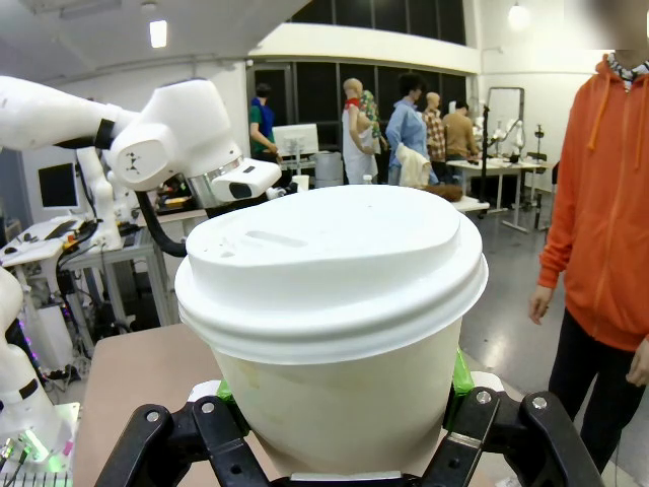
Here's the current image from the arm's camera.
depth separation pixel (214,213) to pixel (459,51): 614 centimeters
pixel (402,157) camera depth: 279 centimeters
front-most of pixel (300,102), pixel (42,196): Pixel (42,196)
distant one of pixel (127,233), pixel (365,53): Pixel (365,53)
